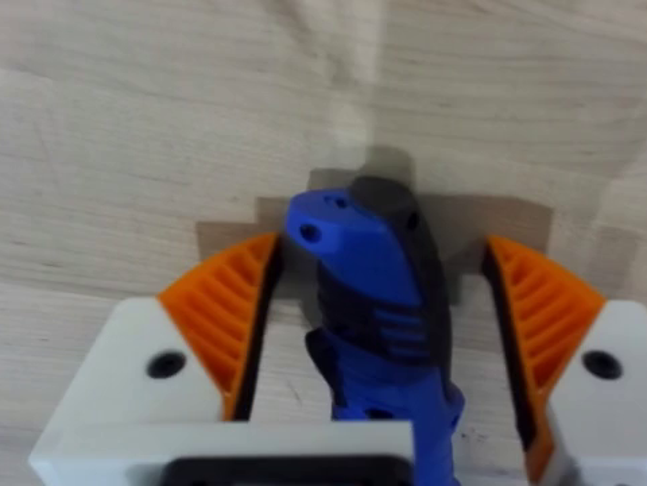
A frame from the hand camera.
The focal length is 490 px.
- distance camera to the point at (569, 115): 16.7 centimetres
- estimated 3D distance, the point at (422, 76) to the point at (569, 115): 5.5 centimetres
- the point at (422, 76) observed depth: 16.6 centimetres
- depth of the point at (386, 173): 18.3 centimetres
- camera depth of the point at (340, 172): 18.4 centimetres
